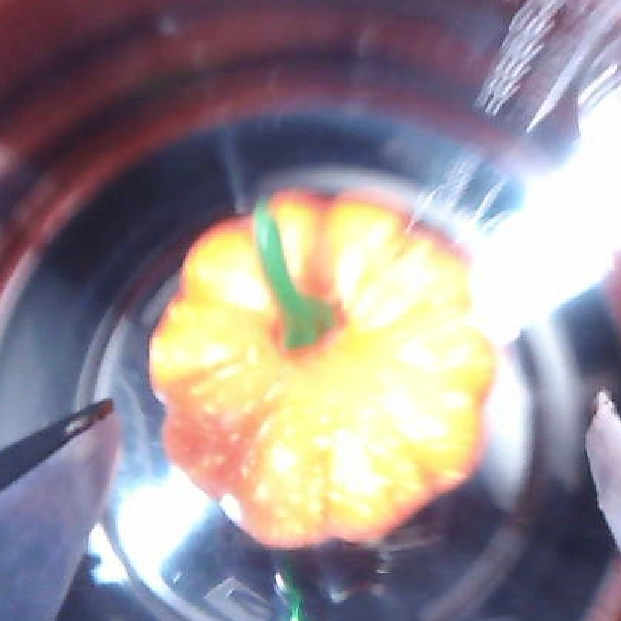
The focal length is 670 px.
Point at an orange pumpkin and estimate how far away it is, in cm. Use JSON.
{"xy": [325, 416], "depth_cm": 13.6}
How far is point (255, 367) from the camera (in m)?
0.138
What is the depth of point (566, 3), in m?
0.142
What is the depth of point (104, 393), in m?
0.198
